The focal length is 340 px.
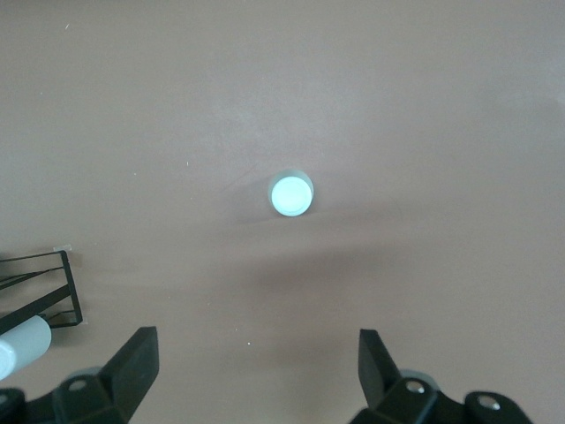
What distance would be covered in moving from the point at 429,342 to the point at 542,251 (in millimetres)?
244

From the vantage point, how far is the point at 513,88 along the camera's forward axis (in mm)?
533

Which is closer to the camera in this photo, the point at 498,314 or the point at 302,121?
the point at 302,121

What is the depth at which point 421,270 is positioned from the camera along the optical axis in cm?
57.7

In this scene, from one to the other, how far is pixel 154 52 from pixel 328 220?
15.03 inches

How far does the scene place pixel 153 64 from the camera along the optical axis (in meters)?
0.529

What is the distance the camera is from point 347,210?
0.563 metres

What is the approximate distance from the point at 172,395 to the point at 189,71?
558 millimetres

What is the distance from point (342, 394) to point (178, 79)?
60.5 centimetres

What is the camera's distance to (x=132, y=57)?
528 mm

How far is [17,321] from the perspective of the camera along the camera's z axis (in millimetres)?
446

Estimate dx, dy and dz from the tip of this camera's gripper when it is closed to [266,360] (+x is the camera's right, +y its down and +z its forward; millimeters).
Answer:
(-22, 201, 437)

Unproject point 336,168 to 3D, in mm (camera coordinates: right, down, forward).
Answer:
(84, -73, 553)

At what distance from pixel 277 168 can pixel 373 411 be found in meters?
0.480

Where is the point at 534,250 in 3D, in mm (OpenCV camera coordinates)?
(421, 62, 570)

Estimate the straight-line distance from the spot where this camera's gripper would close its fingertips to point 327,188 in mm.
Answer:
414

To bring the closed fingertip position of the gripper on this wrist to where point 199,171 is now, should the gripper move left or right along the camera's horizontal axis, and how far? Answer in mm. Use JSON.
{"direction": "left", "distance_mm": 128}

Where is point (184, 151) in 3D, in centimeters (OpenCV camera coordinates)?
(-16.2, -10.0, 54.9)

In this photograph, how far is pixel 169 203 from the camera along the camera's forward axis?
0.562 meters

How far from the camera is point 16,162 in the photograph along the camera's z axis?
1.811 ft

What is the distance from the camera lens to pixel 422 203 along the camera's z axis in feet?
1.839

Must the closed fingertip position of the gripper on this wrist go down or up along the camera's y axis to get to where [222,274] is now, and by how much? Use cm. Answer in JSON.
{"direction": "down", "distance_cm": 4.3}

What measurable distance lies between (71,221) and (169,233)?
0.165 metres

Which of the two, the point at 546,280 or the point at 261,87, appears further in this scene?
the point at 546,280

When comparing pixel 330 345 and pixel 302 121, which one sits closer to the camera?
pixel 302 121
